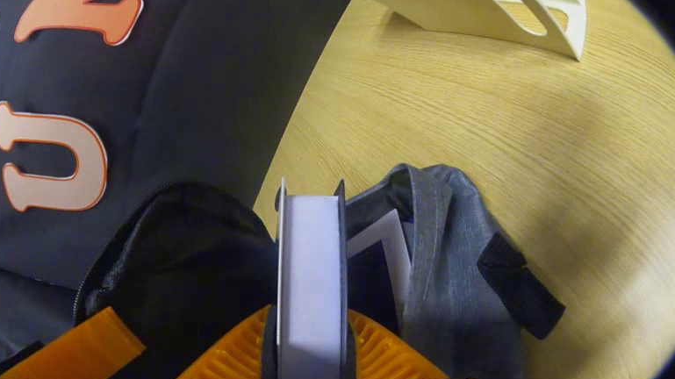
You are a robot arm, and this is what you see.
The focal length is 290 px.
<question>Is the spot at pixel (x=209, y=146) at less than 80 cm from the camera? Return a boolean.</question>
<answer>True</answer>
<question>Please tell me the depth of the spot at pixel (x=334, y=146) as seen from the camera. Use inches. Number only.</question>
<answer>17.6</answer>
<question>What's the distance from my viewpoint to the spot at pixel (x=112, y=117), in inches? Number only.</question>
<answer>15.6</answer>
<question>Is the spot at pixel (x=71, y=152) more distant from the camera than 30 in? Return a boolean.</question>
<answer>False</answer>
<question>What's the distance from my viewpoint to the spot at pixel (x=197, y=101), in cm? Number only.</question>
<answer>48.2</answer>
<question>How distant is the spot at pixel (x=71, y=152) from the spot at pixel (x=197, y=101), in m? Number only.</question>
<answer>0.300</answer>
